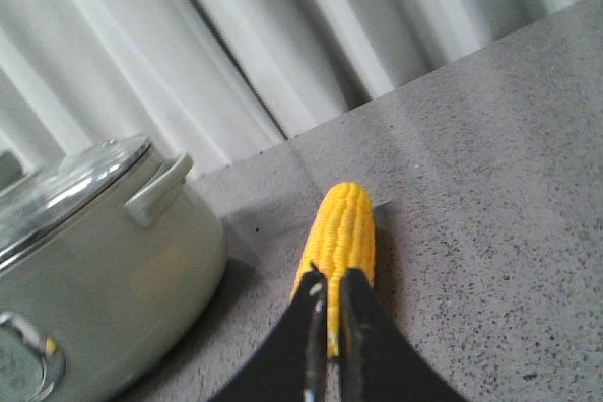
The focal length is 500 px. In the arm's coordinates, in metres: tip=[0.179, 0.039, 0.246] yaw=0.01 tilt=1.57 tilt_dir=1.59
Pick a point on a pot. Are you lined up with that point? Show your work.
Pot: at (114, 251)
Spot straight below the gripper: below the image
Offset right in the image ≈ -0.181 m
Offset up in the image ≈ 0.210 m
Image right, in the arm's axes = (cos(yaw), sin(yaw)) = (cos(0.01), sin(0.01)) = (1.000, 0.010)
Image up, in the arm's axes = (-sin(yaw), cos(yaw)) = (-0.010, 1.000)
Move = offset right × image right + offset up × image up = -0.181 × (1.000, 0.010) + 0.210 × (-0.010, 1.000) = (-0.183, 0.208) m
Goal = tip + move = (0.179, 0.039) + (-0.183, 0.208) = (-0.004, 0.247) m
Distance to move = √((-0.183)² + 0.208²) = 0.277 m
Lined up (within 0.02 m)? 0.277 ≥ 0.02, so no
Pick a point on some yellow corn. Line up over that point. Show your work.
Yellow corn: at (341, 237)
Spot straight below the gripper: below the image
Offset right in the image ≈ -0.034 m
Offset up in the image ≈ 0.185 m
Image right, in the arm's axes = (cos(yaw), sin(yaw)) = (cos(0.01), sin(0.01)) = (1.000, 0.010)
Image up, in the arm's axes = (-sin(yaw), cos(yaw)) = (-0.010, 1.000)
Move = offset right × image right + offset up × image up = -0.034 × (1.000, 0.010) + 0.185 × (-0.010, 1.000) = (-0.036, 0.185) m
Goal = tip + move = (0.179, 0.039) + (-0.036, 0.185) = (0.143, 0.224) m
Distance to move = √((-0.036)² + 0.185²) = 0.188 m
Lined up already (within 0.02 m)? 0.188 ≥ 0.02, so no
